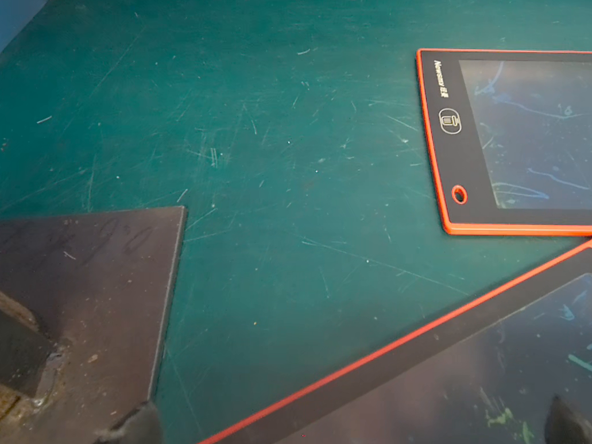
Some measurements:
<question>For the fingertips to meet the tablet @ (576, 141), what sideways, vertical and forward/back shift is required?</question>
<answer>right 0.128 m, up 0.010 m, forward 0.147 m</answer>
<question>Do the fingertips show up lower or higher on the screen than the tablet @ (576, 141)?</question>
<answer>lower</answer>
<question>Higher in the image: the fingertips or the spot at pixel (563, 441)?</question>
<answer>the fingertips</answer>
